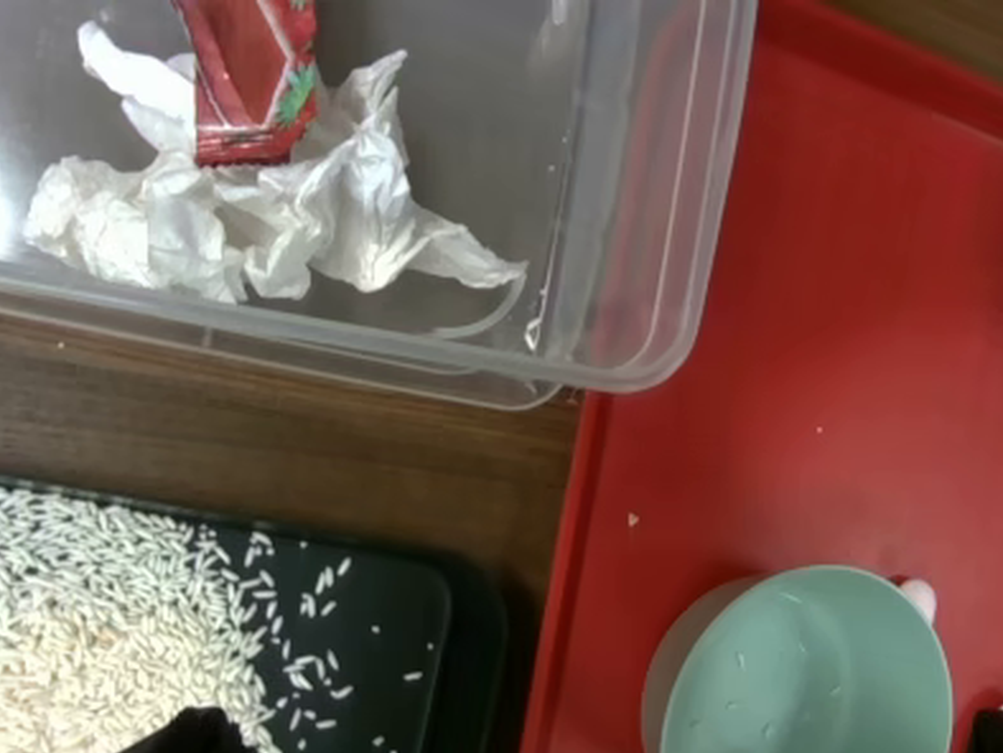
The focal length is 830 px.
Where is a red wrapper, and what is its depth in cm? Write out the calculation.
Location: (250, 59)
Endpoints: (197, 84), (320, 79)
Apparent size = √((320 − 197)² + (84 − 79)²) = 123 px
Actual size ≈ 3.1 cm
Depth = focal length × actual size ÷ apparent size = 830 × 3.1 ÷ 123 = 20.9 cm
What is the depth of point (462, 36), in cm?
28.1
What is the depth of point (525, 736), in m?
0.29
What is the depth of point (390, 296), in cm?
26.9
